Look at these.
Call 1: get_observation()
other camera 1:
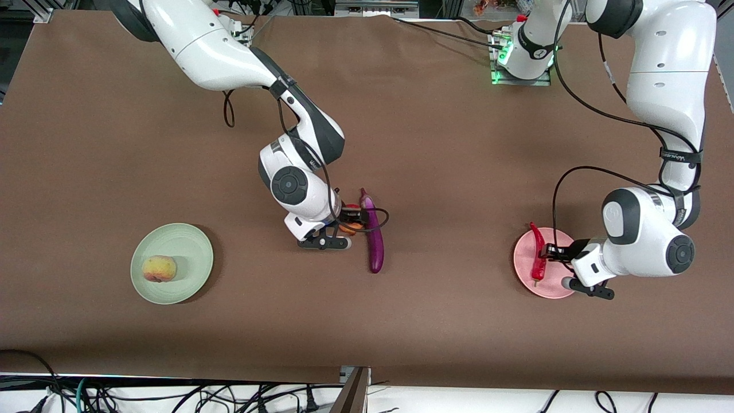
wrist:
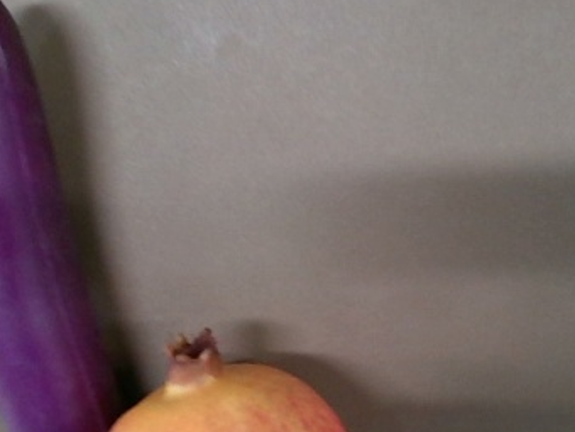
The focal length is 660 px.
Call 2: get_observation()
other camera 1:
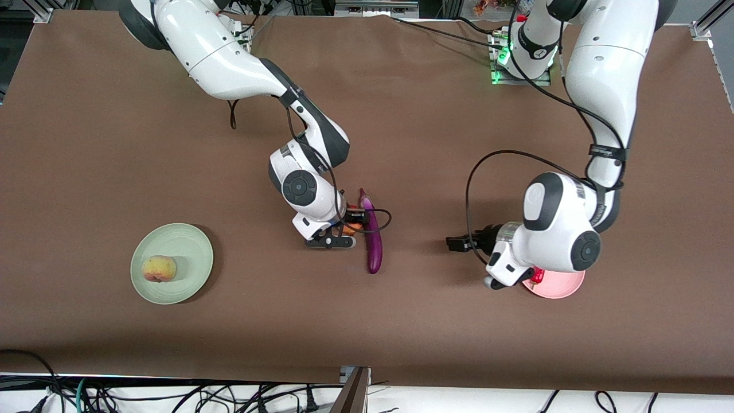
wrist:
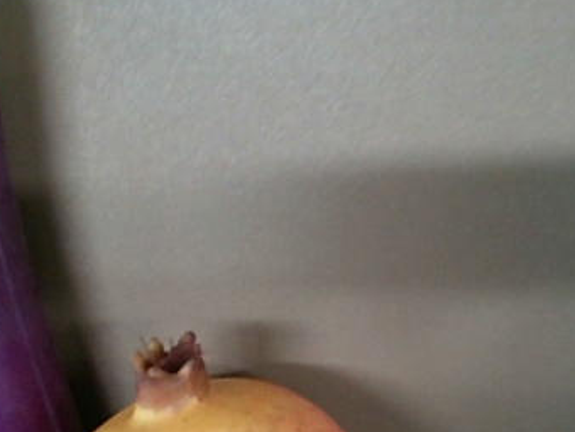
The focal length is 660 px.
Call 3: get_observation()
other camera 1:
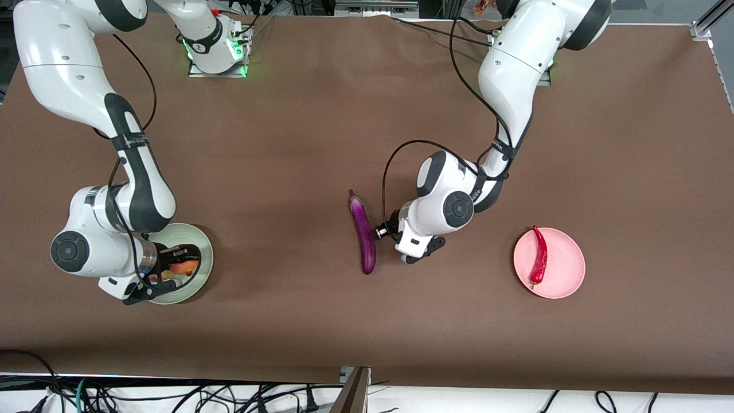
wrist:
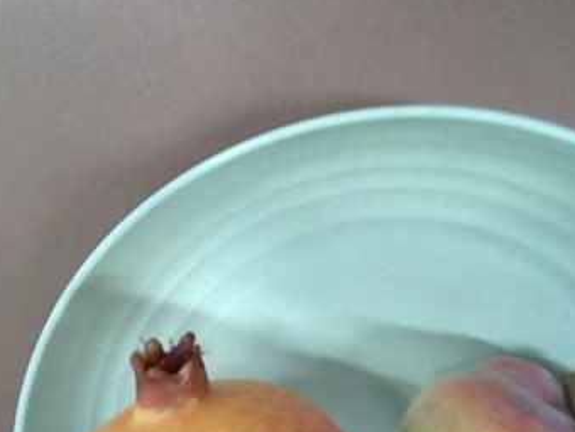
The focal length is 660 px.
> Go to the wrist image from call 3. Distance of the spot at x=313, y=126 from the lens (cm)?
16.4
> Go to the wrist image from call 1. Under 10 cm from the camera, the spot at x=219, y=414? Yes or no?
no
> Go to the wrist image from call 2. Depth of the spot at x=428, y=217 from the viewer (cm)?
15.7
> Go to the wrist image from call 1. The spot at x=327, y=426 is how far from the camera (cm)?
17.8
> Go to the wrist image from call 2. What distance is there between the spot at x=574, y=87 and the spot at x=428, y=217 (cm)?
4.2
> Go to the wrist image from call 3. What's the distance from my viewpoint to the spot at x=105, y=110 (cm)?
19.2
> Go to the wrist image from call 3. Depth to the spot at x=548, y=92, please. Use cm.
18.5
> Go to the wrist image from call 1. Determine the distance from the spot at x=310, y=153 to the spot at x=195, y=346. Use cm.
6.7
